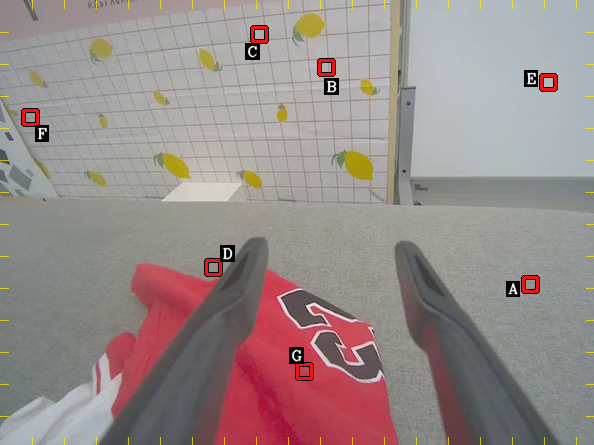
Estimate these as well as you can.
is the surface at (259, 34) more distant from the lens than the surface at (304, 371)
Yep.

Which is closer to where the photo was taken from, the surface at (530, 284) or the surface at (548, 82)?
The surface at (530, 284).

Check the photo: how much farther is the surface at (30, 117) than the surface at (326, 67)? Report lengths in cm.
~31.1 cm.

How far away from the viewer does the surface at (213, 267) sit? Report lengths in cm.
~35.3 cm.

